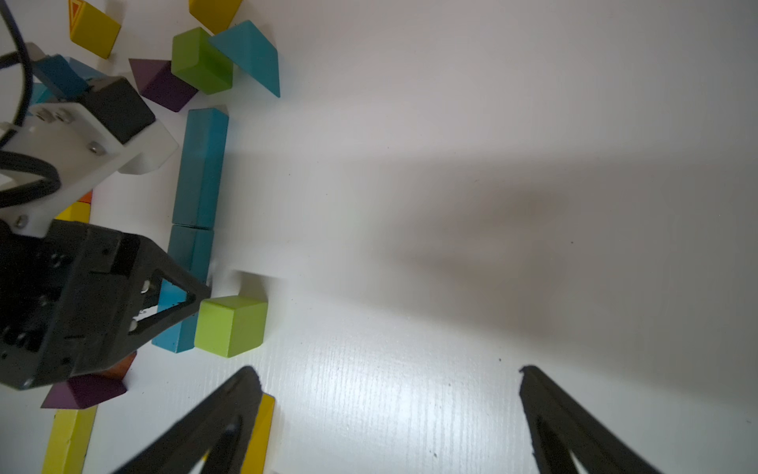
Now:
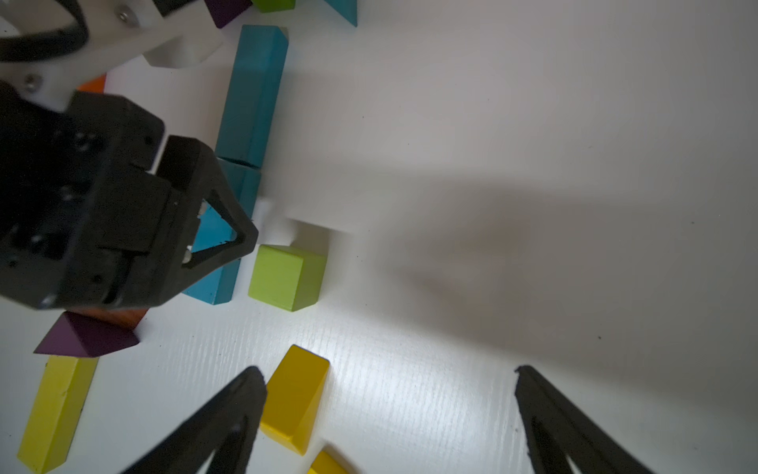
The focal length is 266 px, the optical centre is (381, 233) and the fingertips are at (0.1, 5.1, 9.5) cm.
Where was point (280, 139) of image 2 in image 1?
[227, 201]
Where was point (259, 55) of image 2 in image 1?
[202, 134]
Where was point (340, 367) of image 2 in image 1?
[287, 400]
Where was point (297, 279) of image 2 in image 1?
[230, 329]
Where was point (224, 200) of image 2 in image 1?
[169, 273]
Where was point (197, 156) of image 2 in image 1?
[137, 249]
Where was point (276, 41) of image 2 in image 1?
[215, 120]
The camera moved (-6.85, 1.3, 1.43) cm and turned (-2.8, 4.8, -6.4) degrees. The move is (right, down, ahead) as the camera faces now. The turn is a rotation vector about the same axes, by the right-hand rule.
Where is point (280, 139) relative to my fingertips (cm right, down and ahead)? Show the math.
Match in image 1: (227, 201)
Lens distortion: small
Corrected for the turn = (227, 201) rotated by (2.8, -4.8, 6.4) degrees = (200, 166)
Shift in x = 200 − 280 = -80 px
Pixels from centre = 200 − 381 = -181 px
Depth = (focal length × move right − pixels from centre × move ahead) ÷ shift = (266 × (-6.85) − (-181) × 1.43) ÷ (-80) = (-1822.1 − (-258.83)) ÷ (-80) = -1563.27 ÷ (-80) = 19.5 cm
Right of the camera ≈ -7.4 cm
Down from the camera ≈ -6.5 cm
From the fingertips = (right, down, depth) − fingertips = (-7.4, -6.5, 19.5) − (0.1, 5.1, 9.5) = (-7.5, -11.6, 10.0) cm
Between the fingers? no
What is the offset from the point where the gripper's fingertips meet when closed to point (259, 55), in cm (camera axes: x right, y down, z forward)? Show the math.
Match in image 1: (202, 134)
Lens distortion: small
Corrected for the turn = (202, 134) rotated by (2.8, -4.8, 6.4) degrees = (177, 90)
Shift in x = 177 − 259 = -82 px
Pixels from centre = 177 − 381 = -204 px
Depth = (focal length × move right − pixels from centre × move ahead) ÷ shift = (266 × (-6.85) − (-204) × 1.43) ÷ (-82) = (-1822.1 − (-291.72)) ÷ (-82) = -1530.38 ÷ (-82) = 18.7 cm
Right of the camera ≈ -8.6 cm
Down from the camera ≈ -11.7 cm
From the fingertips = (right, down, depth) − fingertips = (-8.6, -11.7, 18.7) − (0.1, 5.1, 9.5) = (-8.7, -16.8, 9.2) cm
Between the fingers? no
